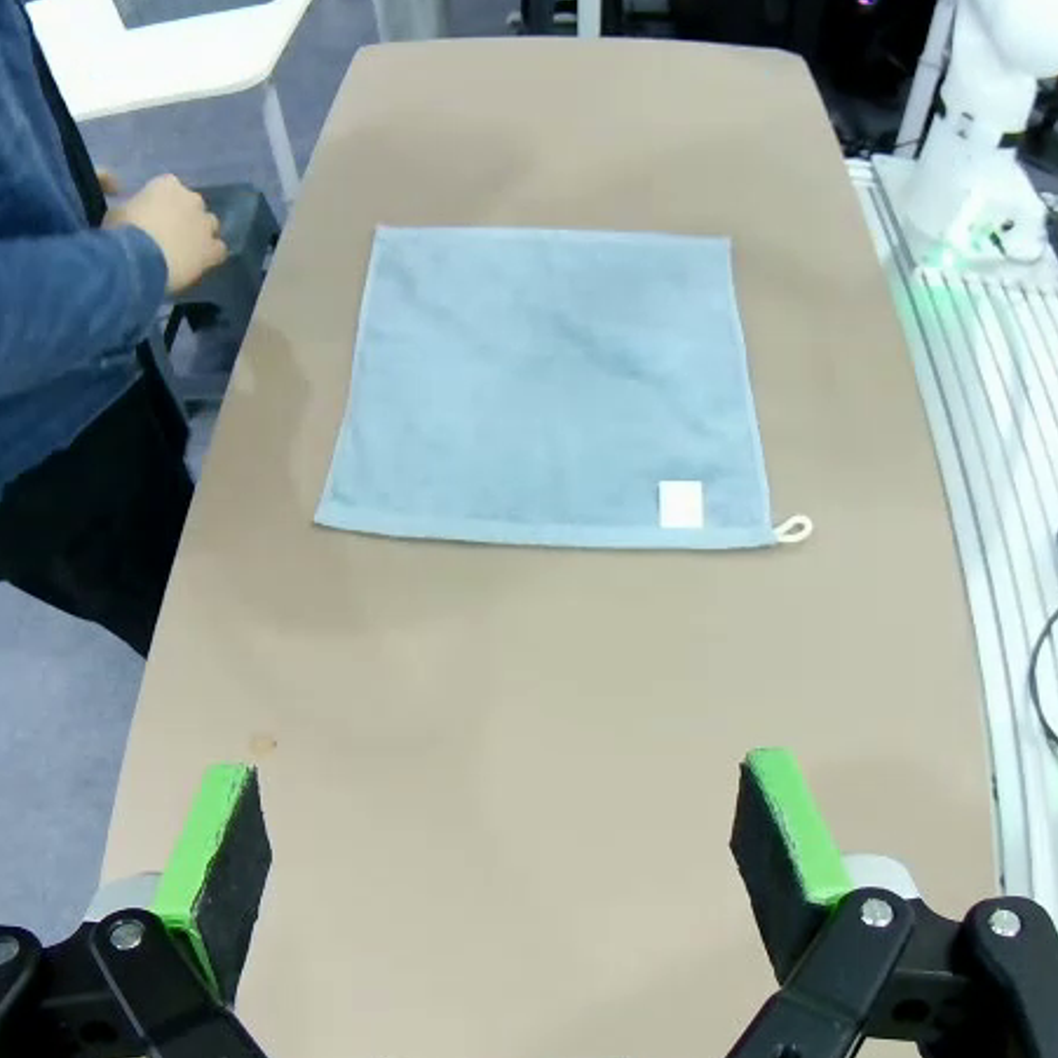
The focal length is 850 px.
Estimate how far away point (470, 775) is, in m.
0.532
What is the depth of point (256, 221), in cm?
155.4
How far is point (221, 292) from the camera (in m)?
1.532
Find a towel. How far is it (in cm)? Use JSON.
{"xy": [552, 388], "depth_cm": 68.3}
